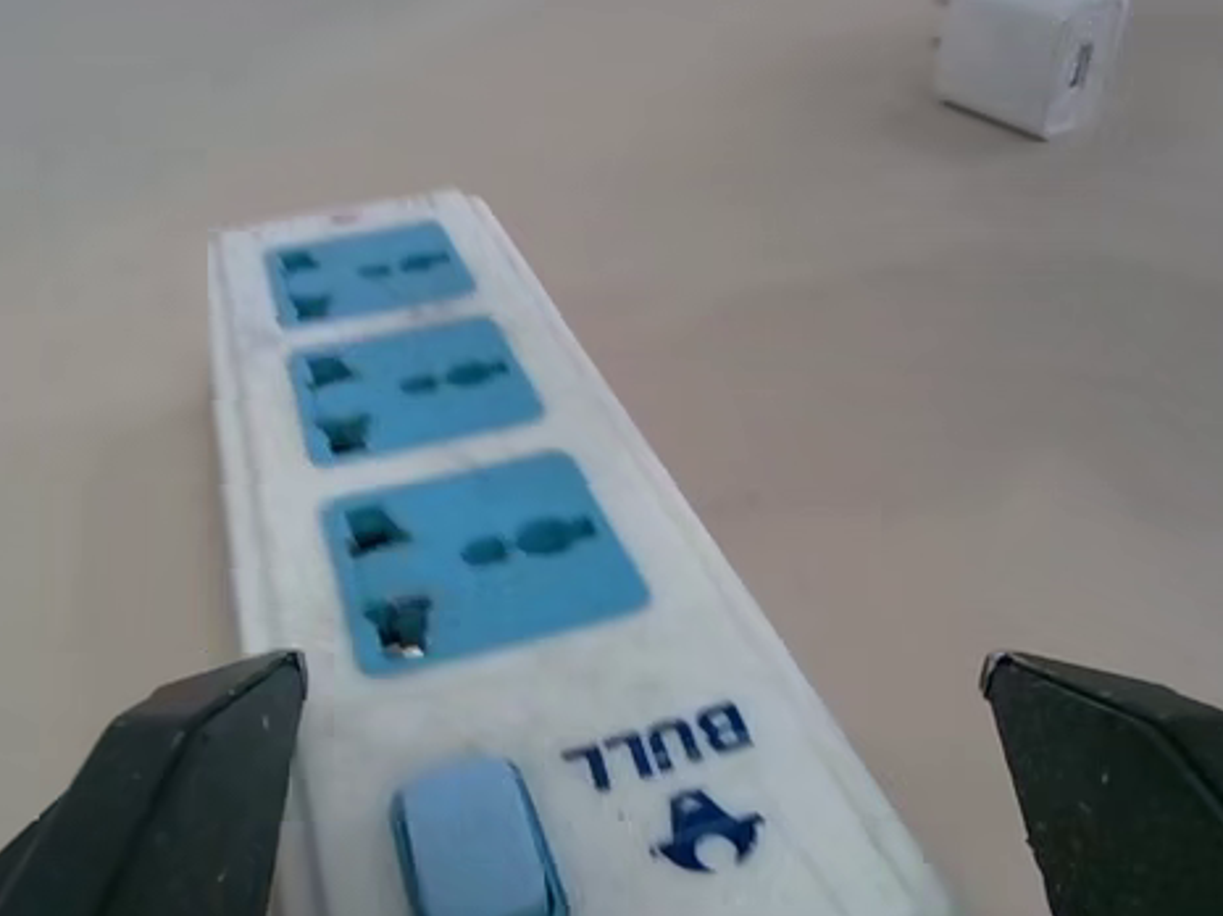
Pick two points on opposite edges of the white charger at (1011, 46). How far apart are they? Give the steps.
Physical span ≈ 4.4 cm
Edge pixels: (945, 29), (1110, 71)
Apparent span = √((1110 − 945)² + (71 − 29)²) = 170 px
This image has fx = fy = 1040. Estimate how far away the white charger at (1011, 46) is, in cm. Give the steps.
Depth = focal length × physical span / apparent span = 1040 × 4.4 / 170 = 26.9 cm
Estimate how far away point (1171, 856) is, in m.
0.073
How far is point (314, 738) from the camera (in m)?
0.106
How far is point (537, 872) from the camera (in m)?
0.091
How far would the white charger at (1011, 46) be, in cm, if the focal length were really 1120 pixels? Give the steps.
Depth = focal length × physical span / apparent span = 1120 × 4.4 / 170 = 29.0 cm
